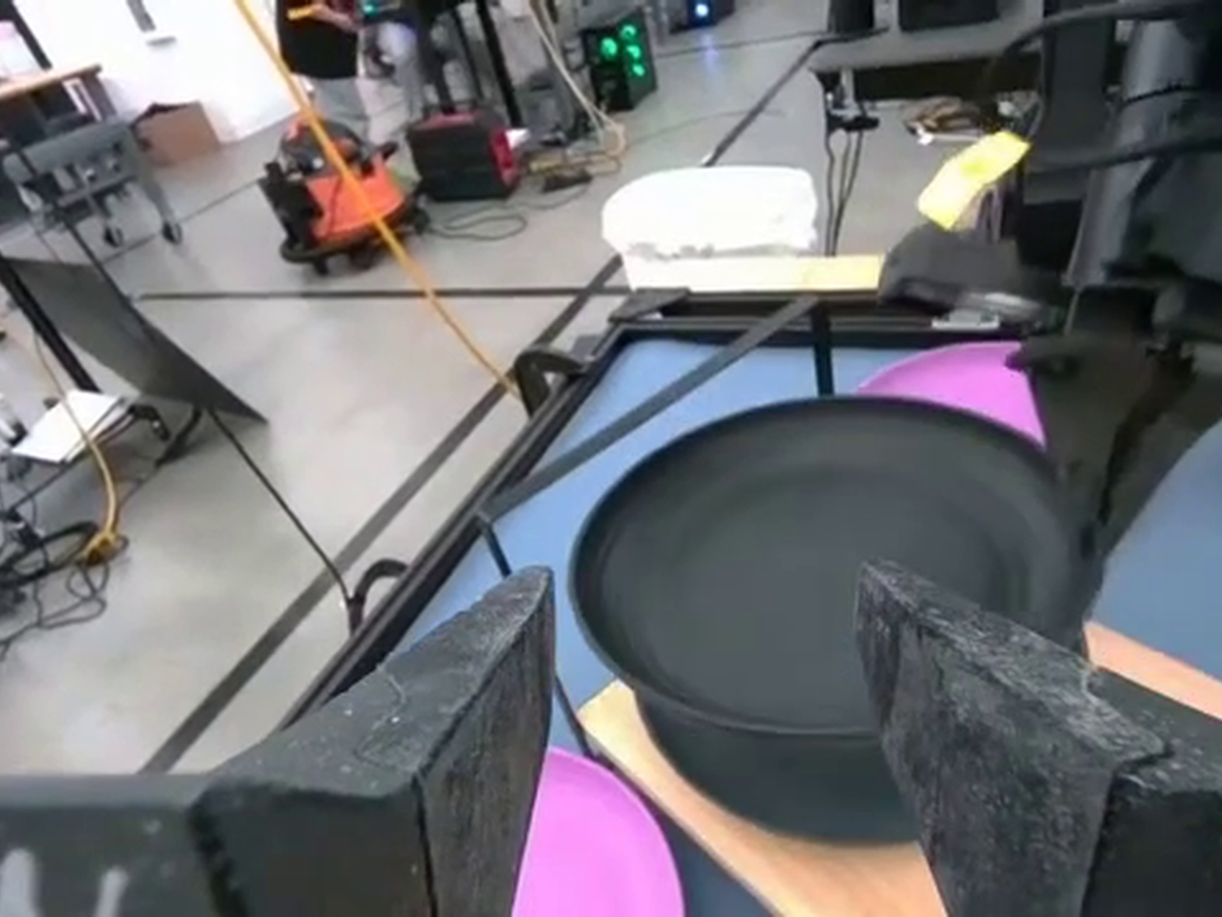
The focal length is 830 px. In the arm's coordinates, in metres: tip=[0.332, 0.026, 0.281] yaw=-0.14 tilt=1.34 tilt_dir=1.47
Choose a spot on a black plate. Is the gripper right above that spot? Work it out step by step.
Black plate: at (823, 574)
Spot straight below the gripper: below the image
Error right in the image ~ 0.035 m
Error up in the image ~ 0.181 m
Image right, in the arm's axes = (cos(yaw), sin(yaw)) = (cos(-0.14), sin(-0.14)) = (0.990, -0.140)
Image up, in the arm's axes = (-sin(yaw), cos(yaw)) = (0.140, 0.990)
Move = error right * image right + error up * image up = 0.035 * (0.990, -0.140) + 0.181 * (0.140, 0.990) = (0.060, 0.174) m
Goal = tip + move = (0.332, 0.026) + (0.060, 0.174) = (0.392, 0.200) m
Length of the move = sqrt(0.060**2 + 0.174**2) = 0.184 m
Lined up (within 0.02 m)? 0.184 >= 0.02, so no
